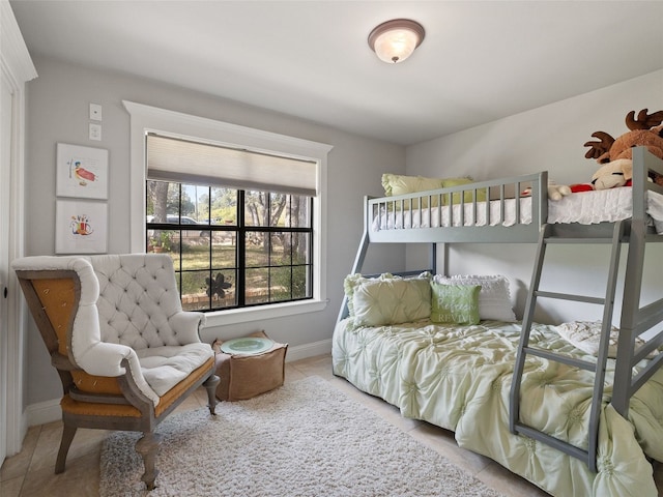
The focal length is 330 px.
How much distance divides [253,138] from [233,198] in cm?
57

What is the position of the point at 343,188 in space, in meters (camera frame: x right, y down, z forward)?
(0.13, -0.65, 3.59)

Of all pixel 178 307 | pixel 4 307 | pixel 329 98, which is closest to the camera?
pixel 4 307

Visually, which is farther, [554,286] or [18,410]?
[554,286]

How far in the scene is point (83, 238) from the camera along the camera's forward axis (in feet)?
7.41

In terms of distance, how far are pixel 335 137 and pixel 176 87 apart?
5.10 feet

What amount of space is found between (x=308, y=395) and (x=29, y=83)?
111 inches

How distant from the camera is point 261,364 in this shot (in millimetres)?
2498

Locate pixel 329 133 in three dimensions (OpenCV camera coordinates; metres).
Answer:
(-0.02, -1.21, 3.47)

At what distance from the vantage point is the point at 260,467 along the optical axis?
1720 mm

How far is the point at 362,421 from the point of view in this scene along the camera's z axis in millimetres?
2166

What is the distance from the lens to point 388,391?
2.34 metres

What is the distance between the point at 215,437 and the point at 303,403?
650mm

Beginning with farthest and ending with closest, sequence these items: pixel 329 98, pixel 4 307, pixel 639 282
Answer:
1. pixel 329 98
2. pixel 4 307
3. pixel 639 282

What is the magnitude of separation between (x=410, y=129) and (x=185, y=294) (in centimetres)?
278

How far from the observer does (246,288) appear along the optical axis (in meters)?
3.14

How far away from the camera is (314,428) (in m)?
2.08

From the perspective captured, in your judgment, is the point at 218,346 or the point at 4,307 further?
the point at 218,346

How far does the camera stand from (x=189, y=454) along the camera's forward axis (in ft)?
5.96

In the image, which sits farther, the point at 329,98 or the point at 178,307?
the point at 329,98

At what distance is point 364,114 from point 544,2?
1642mm

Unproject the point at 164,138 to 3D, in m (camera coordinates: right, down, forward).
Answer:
(-1.32, -0.87, 2.60)

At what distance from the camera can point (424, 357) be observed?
7.03 ft
